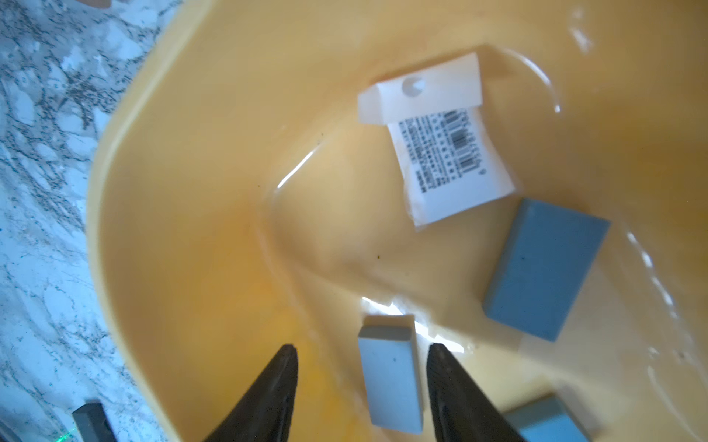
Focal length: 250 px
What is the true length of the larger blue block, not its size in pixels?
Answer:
43 mm
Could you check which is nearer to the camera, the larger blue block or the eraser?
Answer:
The larger blue block
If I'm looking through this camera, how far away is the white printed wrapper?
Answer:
87 mm
